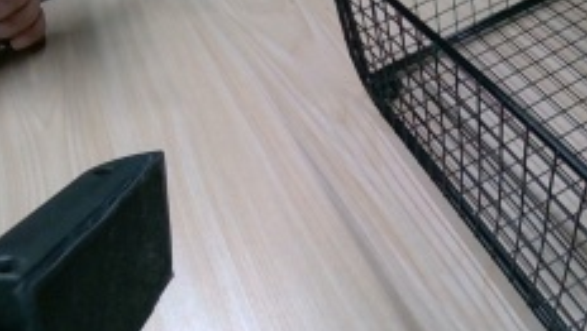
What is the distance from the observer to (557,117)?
10.99 inches

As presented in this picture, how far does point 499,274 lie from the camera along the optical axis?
24.0 centimetres

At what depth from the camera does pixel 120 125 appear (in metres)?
0.377

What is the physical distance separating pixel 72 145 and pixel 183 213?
112mm

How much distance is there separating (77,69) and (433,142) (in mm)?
283

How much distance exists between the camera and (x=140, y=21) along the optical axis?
45.4 cm

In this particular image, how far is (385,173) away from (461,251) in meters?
0.061

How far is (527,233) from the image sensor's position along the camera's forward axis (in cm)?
24.6

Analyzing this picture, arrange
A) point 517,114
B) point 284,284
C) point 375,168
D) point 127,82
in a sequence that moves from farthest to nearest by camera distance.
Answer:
point 127,82 → point 375,168 → point 284,284 → point 517,114

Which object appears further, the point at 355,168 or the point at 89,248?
the point at 355,168

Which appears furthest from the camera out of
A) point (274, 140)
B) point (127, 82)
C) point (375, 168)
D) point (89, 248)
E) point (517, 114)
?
point (127, 82)

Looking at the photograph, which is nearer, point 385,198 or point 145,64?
point 385,198

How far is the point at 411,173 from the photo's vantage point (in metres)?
0.288

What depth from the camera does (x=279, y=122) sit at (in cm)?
33.8

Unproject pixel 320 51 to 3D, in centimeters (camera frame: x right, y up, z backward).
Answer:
(1.9, 7.7, -37.1)

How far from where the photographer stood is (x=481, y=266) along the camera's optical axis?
0.244m

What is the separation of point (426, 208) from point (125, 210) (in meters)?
0.211

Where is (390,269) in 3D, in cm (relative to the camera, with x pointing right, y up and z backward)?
(4.6, -4.8, -25.7)

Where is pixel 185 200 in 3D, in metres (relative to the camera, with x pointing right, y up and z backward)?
(-0.059, -0.019, -0.318)

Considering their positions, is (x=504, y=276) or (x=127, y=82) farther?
(x=127, y=82)

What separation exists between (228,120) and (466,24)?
0.166 m

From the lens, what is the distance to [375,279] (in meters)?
0.256

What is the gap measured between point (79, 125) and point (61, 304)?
0.344m
